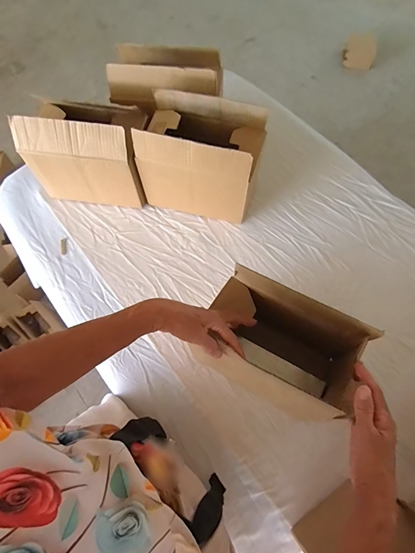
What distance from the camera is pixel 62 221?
775 mm

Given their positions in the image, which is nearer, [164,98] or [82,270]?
[164,98]

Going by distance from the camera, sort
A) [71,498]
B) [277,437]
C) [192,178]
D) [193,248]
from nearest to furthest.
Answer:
[71,498] < [277,437] < [192,178] < [193,248]

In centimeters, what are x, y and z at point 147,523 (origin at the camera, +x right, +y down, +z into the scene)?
(-4.2, 17.1, 22.4)

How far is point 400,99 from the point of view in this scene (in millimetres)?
1959

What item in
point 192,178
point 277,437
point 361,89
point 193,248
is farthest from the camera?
point 361,89

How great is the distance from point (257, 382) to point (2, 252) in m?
1.409

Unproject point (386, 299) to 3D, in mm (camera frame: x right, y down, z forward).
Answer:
(378, 48, 683)

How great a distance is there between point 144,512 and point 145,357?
41.8cm

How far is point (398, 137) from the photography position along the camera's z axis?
176.8cm

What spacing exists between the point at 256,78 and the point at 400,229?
5.501 feet

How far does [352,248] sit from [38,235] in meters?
0.721

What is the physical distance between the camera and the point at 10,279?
123.9 centimetres

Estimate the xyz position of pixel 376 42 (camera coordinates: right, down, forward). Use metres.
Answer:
(1.110, -1.542, 2.133)

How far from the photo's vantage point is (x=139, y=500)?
240 mm

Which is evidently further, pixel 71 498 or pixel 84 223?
pixel 84 223

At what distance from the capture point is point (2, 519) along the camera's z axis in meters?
0.184

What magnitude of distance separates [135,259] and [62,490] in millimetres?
550

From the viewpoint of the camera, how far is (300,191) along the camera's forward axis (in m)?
0.787

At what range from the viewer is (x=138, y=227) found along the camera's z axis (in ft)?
2.502

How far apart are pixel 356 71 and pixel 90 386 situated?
2.302 metres

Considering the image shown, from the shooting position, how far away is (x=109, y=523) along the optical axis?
0.734ft

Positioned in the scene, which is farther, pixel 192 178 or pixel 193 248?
pixel 193 248
